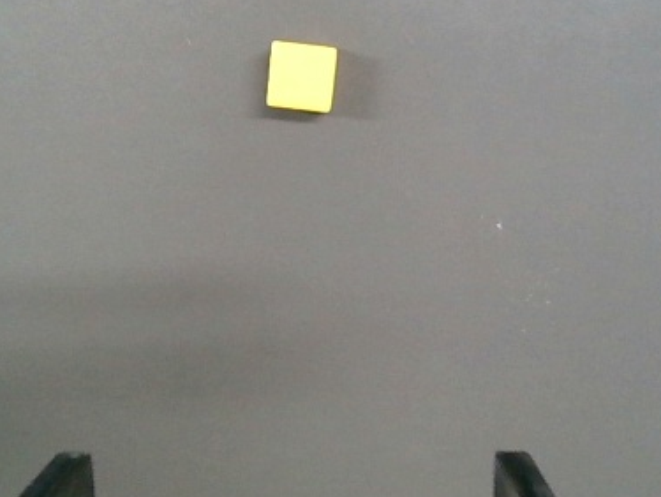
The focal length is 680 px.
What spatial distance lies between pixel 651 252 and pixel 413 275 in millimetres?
212

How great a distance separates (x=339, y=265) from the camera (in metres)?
0.62

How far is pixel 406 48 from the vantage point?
1.865 ft

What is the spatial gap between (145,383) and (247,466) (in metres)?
0.13

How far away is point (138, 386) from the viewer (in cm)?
65.6

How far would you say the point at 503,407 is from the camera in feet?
2.13

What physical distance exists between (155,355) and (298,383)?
0.14 metres

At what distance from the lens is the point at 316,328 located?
0.64 meters

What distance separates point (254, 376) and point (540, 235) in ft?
0.96

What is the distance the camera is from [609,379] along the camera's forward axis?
640 mm

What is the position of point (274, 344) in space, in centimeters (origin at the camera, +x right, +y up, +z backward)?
(-5.3, -9.0, -64.1)

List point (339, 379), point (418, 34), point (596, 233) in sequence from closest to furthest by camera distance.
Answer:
point (418, 34) → point (596, 233) → point (339, 379)

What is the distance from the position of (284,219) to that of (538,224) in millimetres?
225

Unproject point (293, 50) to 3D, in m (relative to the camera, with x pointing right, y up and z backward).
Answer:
(-0.028, 0.153, -0.521)

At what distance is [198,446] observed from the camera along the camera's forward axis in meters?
0.67

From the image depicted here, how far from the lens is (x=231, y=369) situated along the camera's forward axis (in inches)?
25.51

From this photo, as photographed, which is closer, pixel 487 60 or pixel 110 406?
pixel 487 60

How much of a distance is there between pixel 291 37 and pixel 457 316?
0.29m

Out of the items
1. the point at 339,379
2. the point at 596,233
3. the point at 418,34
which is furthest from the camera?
the point at 339,379

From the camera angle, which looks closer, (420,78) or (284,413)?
(420,78)

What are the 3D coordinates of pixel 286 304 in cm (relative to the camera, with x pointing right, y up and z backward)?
(-4.0, -5.1, -63.0)

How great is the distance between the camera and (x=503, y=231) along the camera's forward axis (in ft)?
1.99

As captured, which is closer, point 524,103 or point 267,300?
point 524,103
